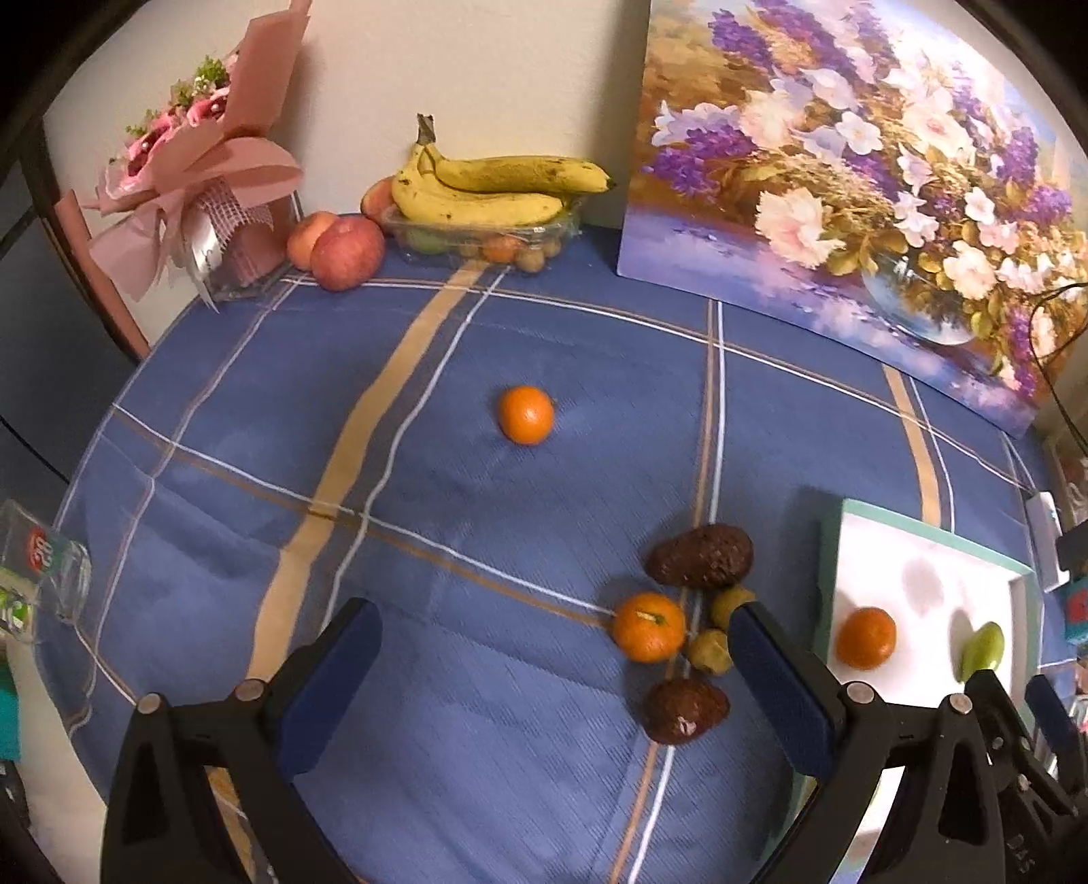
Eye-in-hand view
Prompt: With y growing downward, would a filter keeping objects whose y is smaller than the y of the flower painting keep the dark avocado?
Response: no

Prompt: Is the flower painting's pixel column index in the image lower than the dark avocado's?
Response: no

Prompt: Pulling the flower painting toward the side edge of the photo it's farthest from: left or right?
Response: left

